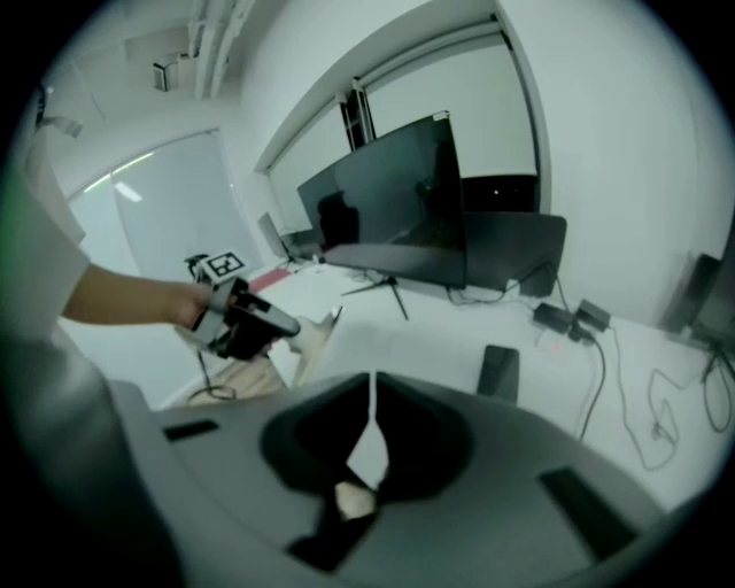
**What's the depth of point x=242, y=395 in this frame?**
1208 mm

**Point x=505, y=319 — depth?**
387 mm

**Camera distance of point x=338, y=355?**
438 mm

**What's the range from the camera to point x=493, y=347?**
327 mm

**For this image, determine the depth of point x=277, y=168.**
1381 mm

